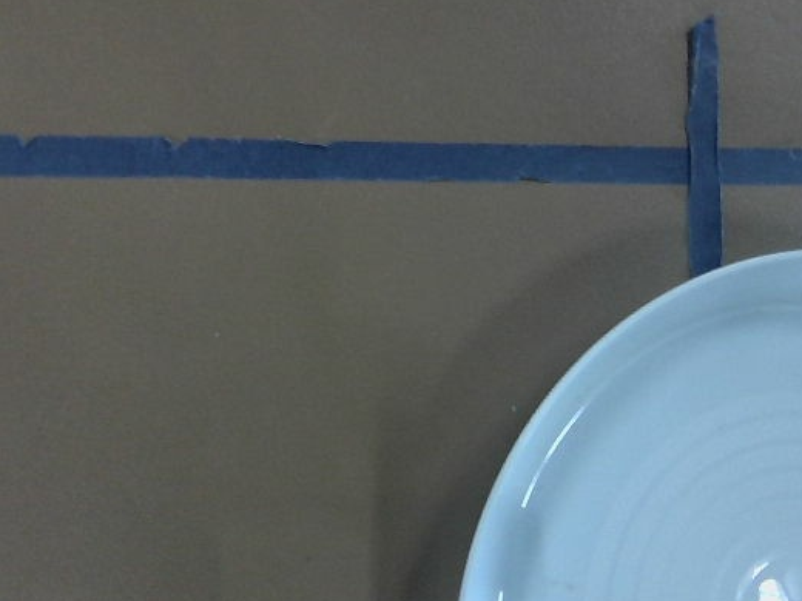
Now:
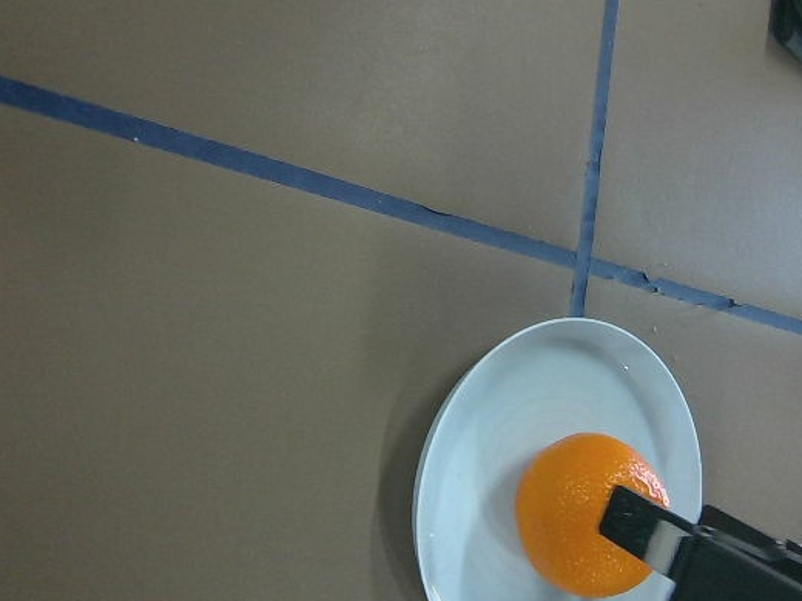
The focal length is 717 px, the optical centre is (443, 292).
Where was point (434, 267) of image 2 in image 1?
out of view
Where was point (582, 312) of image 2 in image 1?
out of view
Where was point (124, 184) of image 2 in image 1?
out of view
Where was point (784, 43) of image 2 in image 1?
out of view
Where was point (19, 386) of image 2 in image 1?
out of view
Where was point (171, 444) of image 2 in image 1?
out of view
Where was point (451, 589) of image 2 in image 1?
out of view
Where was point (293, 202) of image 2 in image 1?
out of view
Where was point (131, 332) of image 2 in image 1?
out of view
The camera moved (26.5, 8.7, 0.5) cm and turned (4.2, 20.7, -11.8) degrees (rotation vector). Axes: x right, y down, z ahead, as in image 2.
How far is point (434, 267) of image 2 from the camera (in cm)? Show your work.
Match in image 1: out of view, so can't triangulate
Depth by eye: about 35.4 cm
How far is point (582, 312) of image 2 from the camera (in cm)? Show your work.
Match in image 1: out of view, so can't triangulate
Depth by eye: about 40.3 cm
